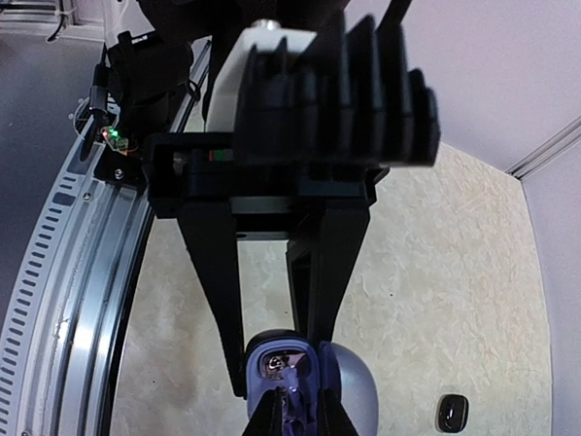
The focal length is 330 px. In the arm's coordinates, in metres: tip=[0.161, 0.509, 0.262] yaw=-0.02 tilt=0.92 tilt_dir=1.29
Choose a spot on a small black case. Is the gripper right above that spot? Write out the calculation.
Small black case: pixel (452, 413)
Spot straight below the gripper: (220, 385)
Gap right in the image ~ 0.288 m
Gap up in the image ~ -0.057 m
Image right, in the arm's axes = (cos(yaw), sin(yaw)) = (cos(-0.02), sin(-0.02)) = (1.000, -0.020)
Image up, in the arm's axes = (-sin(yaw), cos(yaw)) = (0.020, 1.000)
Move = gap right * image right + gap up * image up = 0.288 * (1.000, -0.020) + (-0.057) * (0.020, 1.000) = (0.287, -0.063) m
Target = tip + move = (0.161, 0.509) + (0.287, -0.063) = (0.448, 0.446) m
Distance to move = sqrt(0.287**2 + (-0.063)**2) = 0.294 m
Lined up (within 0.02 m)? 0.294 >= 0.02, so no
